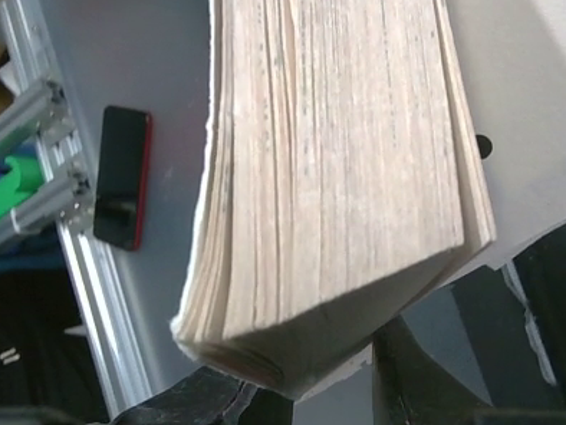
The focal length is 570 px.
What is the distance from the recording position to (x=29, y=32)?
0.77 m

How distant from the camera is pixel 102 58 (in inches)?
27.33

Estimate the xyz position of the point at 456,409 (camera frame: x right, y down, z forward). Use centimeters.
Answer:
(2.3, 2.7, 7.3)

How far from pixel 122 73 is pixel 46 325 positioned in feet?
1.85

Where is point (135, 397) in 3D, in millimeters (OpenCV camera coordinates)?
(-172, 218, 680)

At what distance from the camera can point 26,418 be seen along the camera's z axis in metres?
0.04

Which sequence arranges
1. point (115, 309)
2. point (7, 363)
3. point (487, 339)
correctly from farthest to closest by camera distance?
1. point (7, 363)
2. point (115, 309)
3. point (487, 339)

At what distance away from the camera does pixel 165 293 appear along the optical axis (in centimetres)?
64.1

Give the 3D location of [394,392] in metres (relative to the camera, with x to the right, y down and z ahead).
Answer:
(0.017, 0.027, 0.083)

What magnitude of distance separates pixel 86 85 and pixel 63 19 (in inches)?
3.67

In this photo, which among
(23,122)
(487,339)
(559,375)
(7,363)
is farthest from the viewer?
(7,363)

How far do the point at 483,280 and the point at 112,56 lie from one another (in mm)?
492

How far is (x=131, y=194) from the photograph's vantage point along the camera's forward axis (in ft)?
2.15

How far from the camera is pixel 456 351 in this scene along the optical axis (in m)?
0.44

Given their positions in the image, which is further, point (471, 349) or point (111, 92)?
point (111, 92)

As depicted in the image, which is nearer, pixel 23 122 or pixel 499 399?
pixel 499 399

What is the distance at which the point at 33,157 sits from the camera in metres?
0.79

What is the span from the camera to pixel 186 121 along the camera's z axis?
61.4 cm

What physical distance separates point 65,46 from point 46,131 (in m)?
0.11

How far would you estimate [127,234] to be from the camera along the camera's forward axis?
66.3 cm

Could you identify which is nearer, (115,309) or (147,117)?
(147,117)

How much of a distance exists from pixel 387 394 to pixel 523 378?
0.38m

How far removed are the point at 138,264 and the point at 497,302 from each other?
1.350 feet
